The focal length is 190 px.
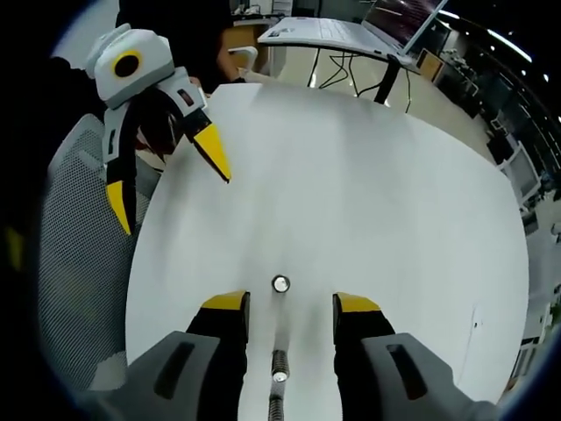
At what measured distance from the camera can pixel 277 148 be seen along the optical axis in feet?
0.873

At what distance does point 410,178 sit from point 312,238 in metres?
0.207

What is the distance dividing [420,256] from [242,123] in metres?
0.353

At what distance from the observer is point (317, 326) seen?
17.5cm

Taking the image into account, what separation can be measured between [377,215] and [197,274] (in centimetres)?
24.0

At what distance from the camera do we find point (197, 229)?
0.211 m

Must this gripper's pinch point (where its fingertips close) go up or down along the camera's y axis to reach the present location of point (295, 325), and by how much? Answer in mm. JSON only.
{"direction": "down", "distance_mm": 58}

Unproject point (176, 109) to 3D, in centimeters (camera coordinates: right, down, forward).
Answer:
(-9.7, -9.2, 12.2)

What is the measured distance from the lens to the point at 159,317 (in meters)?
0.162

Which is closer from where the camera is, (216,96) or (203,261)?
(203,261)

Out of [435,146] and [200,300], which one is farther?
[435,146]

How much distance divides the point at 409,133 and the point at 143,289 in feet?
1.804

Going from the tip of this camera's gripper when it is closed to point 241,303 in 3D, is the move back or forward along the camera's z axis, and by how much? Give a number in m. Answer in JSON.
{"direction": "back", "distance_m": 0.033}

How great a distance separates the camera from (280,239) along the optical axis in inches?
8.37

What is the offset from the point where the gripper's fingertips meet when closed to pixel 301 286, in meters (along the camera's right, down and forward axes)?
(0.011, 0.017, 0.067)

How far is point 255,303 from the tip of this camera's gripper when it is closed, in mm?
77

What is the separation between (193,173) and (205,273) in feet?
0.478

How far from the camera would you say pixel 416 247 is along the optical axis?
0.216 meters

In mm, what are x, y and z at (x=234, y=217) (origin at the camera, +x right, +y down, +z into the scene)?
(-65, 3, 220)

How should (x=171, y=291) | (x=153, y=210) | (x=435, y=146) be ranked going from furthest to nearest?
(x=435, y=146), (x=153, y=210), (x=171, y=291)

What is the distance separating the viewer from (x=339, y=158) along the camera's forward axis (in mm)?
266

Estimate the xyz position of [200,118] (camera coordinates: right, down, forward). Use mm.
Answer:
(-73, -79, 127)

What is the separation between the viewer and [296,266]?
0.201 metres

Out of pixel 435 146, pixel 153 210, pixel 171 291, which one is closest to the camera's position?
pixel 171 291

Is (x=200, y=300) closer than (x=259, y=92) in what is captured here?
Yes

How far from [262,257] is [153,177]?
21.3 centimetres

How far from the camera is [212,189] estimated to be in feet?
0.768
